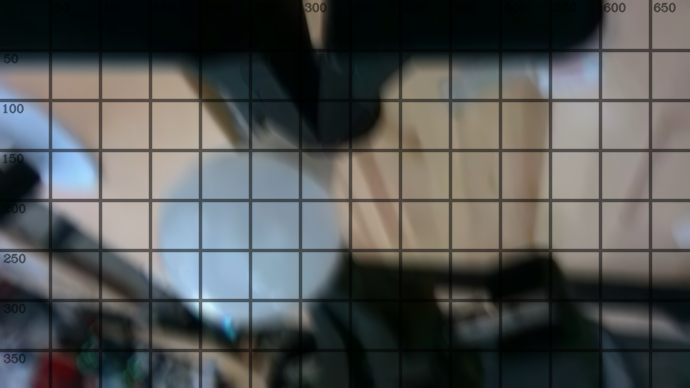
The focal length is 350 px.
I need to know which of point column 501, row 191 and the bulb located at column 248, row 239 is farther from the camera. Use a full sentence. Seen from the camera, of point column 501, row 191 and the bulb located at column 248, row 239 the further one is point column 501, row 191.
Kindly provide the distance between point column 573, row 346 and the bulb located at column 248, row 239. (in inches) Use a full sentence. The distance separating point column 573, row 346 and the bulb located at column 248, row 239 is roughly 5.1 inches.
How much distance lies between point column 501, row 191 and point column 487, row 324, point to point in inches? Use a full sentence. The direct distance between point column 501, row 191 and point column 487, row 324 works out to 12.8 inches.
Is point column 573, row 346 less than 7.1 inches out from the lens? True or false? true
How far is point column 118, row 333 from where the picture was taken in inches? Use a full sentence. Point column 118, row 333 sits 106.1 inches from the camera.
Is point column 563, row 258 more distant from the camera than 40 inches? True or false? false
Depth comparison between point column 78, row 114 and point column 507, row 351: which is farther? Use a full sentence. Out of point column 78, row 114 and point column 507, row 351, the one further from the camera is point column 78, row 114.
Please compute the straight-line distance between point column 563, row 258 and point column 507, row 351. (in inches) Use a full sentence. The distance from point column 563, row 258 to point column 507, row 351 is 17.9 inches.
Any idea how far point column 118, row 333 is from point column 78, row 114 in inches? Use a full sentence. The actual distance between point column 118, row 333 and point column 78, row 114 is close to 110.1 inches.
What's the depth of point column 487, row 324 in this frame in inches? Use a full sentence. The estimated depth of point column 487, row 324 from the camera is 6.4 inches.
